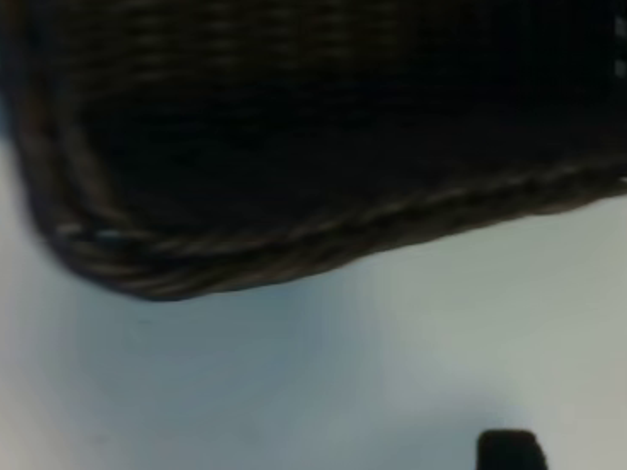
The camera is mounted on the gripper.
The 3D distance between the surface at <367, 174> and the surface at <394, 111> comes to 6.9 centimeters.
Along the optical axis, the surface at <593, 300> is offset behind the surface at <210, 160> by 11.0 centimeters.
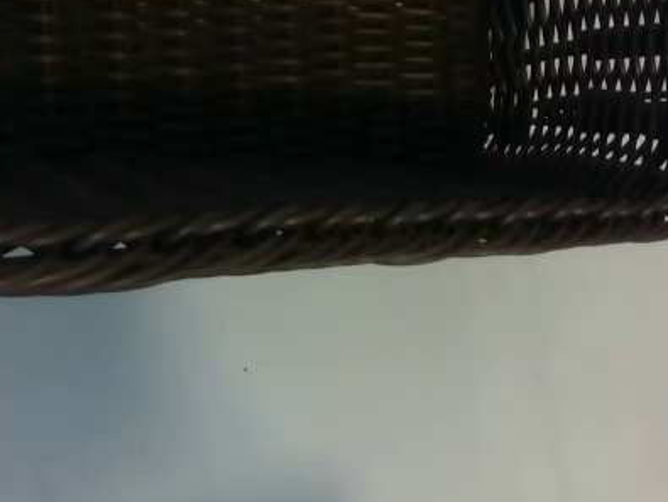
The 3D distance between the surface at <570, 193> and the surface at <535, 110> comes to 7.2 centimeters.
Along the optical axis, the surface at <462, 492> is offset behind the surface at <124, 129> by 11.0 centimeters.
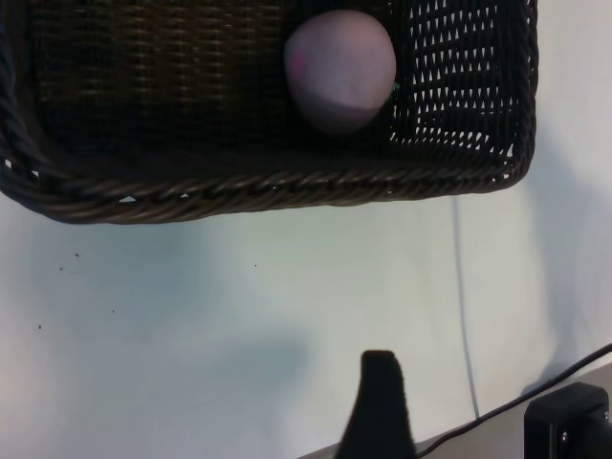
The 3D distance between the surface at <273, 189> and the surface at <133, 31> comes to 11.7 centimeters.
Along the optical axis, the surface at <572, 174> is offset behind the surface at <273, 189> by 32.9 centimeters.
